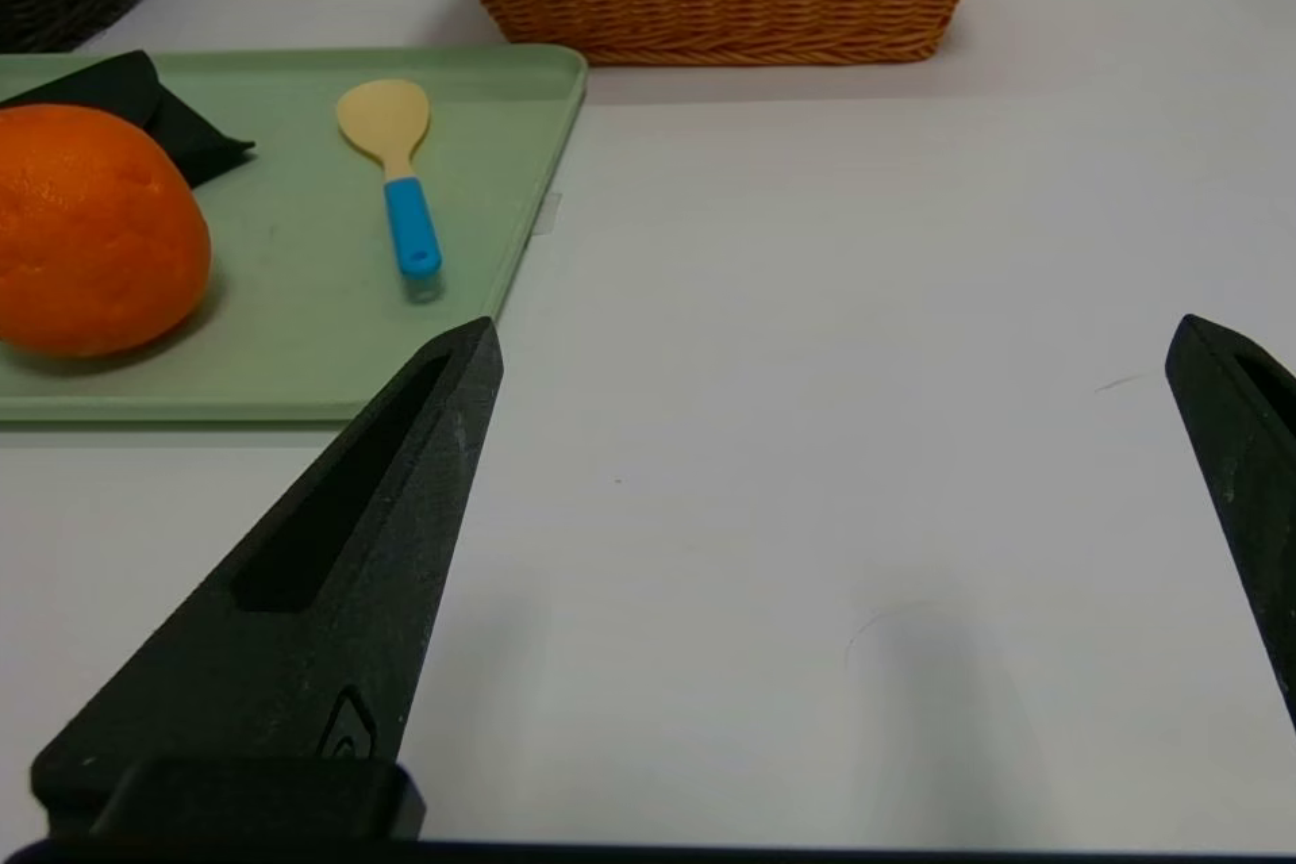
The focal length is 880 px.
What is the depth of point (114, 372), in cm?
28.5
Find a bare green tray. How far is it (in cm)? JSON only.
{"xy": [307, 327], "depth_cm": 30.0}
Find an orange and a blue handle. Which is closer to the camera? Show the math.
Orange: pixel (49, 203), depth ≈ 24.5 cm
Blue handle: pixel (408, 212), depth ≈ 32.2 cm
Depths: 24.5 < 32.2
Closer: orange
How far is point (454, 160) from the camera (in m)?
0.384
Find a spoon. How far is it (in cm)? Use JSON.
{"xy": [385, 104], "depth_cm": 40.5}
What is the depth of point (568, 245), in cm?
33.6
